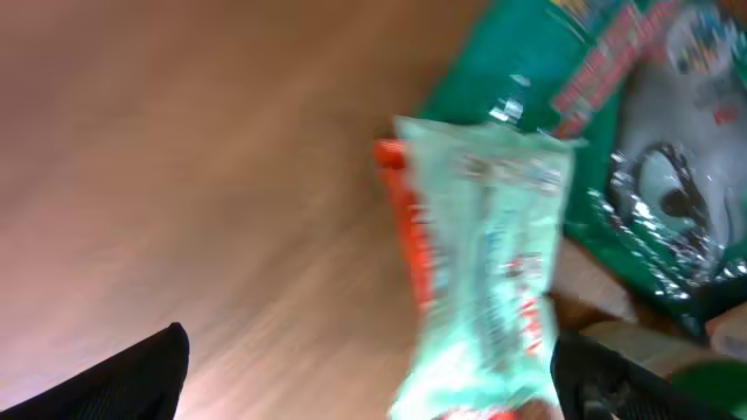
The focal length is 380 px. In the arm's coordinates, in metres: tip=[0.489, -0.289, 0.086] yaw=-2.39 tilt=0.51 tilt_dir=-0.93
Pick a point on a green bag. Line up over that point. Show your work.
Green bag: pixel (654, 152)
Spot straight below the gripper: (358, 293)
Gap right in the image ≈ 0.151 m
Gap up in the image ≈ 0.072 m
Image right, in the arm's axes = (cos(yaw), sin(yaw)) = (cos(-2.39), sin(-2.39)) = (-0.731, -0.683)
Image up, in the arm's axes = (-sin(yaw), cos(yaw)) = (0.683, -0.731)
Move = gap right · image right + gap up · image up = 0.151 · (-0.731, -0.683) + 0.072 · (0.683, -0.731) = (-0.061, -0.156) m
New position = tip + move = (0.489, -0.289) + (-0.061, -0.156) = (0.428, -0.445) m
Length of the move = √((-0.061)² + (-0.156)²) = 0.168 m
Lined up before the move (within 0.02 m)? 0.168 ≥ 0.02, so no
